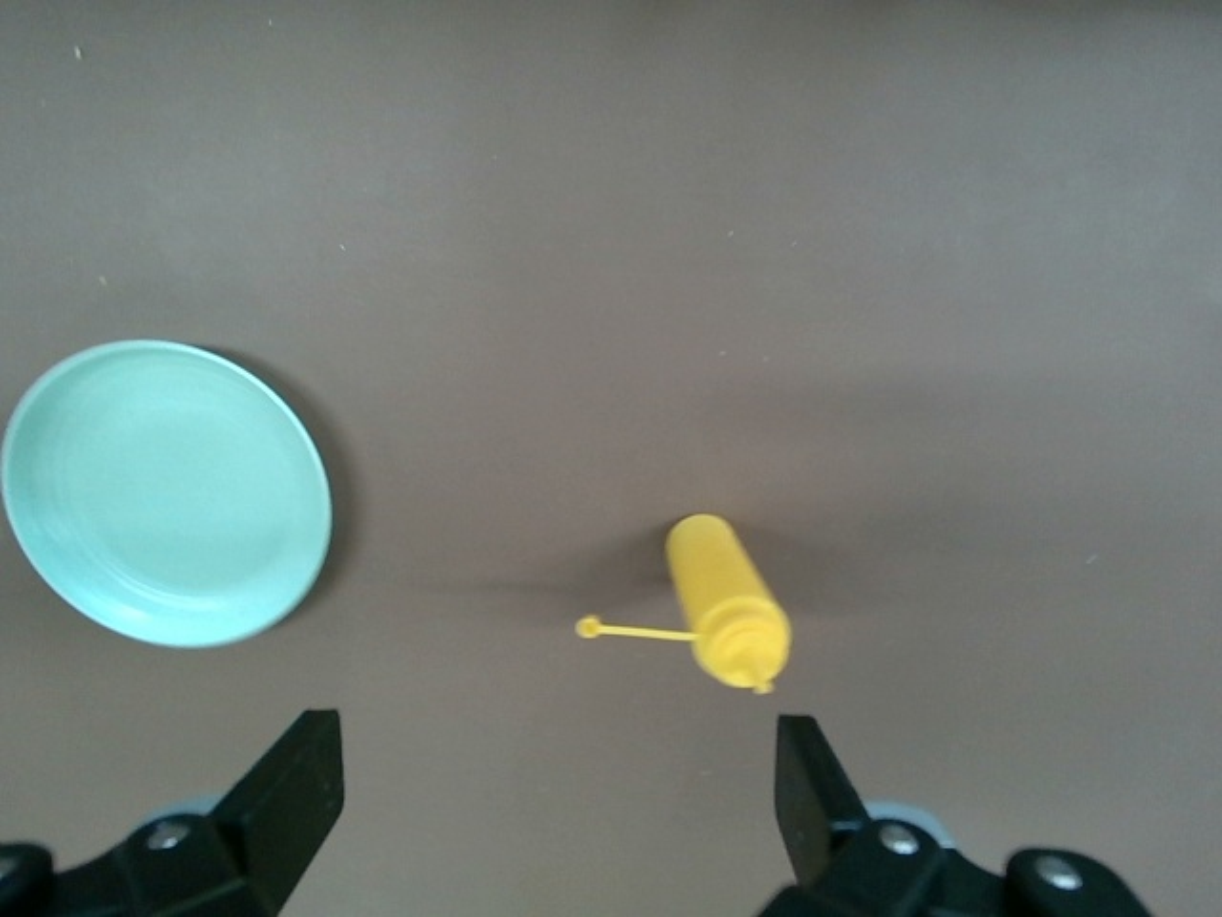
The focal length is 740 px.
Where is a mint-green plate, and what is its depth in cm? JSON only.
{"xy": [167, 497], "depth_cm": 47.9}
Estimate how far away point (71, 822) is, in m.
0.541
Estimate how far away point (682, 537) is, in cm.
47.3
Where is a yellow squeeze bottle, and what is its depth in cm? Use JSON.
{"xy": [736, 619], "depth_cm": 36.3}
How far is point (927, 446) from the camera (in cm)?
49.3
